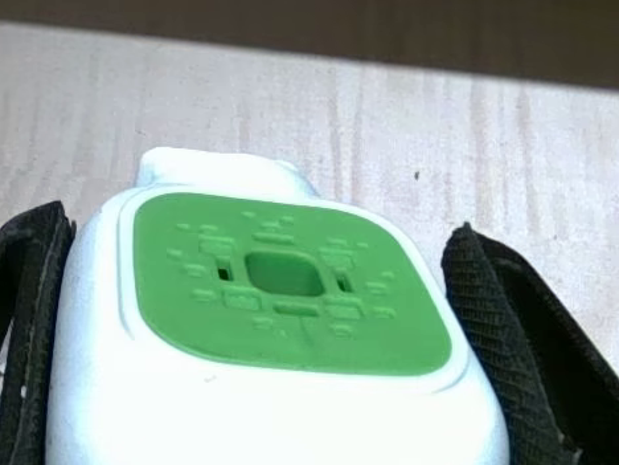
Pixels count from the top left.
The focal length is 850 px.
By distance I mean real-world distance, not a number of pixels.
(1) How far is it from pixel (x=265, y=66) over to pixel (x=327, y=39)? Answer in a sentence.
Solution: Pixel (x=327, y=39) lies at a distance from pixel (x=265, y=66) of about 3.3 cm.
(2) Please verify whether the lens is less than 66 cm from pixel (x=327, y=39).
Solution: yes
(3) How far is pixel (x=89, y=151) from pixel (x=278, y=110)? Answer in a sentence.
Solution: distance from pixel (x=89, y=151) to pixel (x=278, y=110) is roughly 8.5 cm
